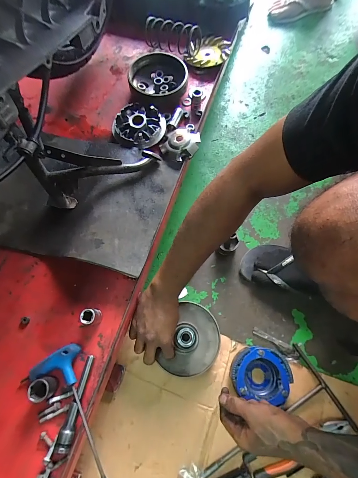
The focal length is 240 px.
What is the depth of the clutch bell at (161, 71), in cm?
56.5
